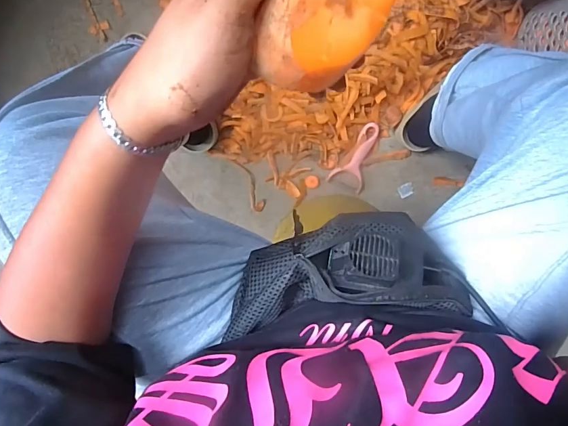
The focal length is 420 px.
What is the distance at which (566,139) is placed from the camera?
291 mm

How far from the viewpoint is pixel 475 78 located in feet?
1.733

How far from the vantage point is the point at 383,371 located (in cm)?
20.0

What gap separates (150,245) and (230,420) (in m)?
0.183

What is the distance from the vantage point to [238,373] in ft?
0.738

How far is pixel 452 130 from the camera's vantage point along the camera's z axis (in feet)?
1.799

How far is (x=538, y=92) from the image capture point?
33.3 centimetres

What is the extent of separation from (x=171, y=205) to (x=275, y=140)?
37.9 centimetres

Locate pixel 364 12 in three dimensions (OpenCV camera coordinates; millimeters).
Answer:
(34, -85, 161)

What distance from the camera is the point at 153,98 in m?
0.163

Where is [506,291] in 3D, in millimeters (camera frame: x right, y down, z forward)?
(196, 73, 330)

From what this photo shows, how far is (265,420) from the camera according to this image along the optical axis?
0.608ft

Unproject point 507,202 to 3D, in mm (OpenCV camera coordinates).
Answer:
(201, -7, 337)

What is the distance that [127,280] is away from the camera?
32.2cm
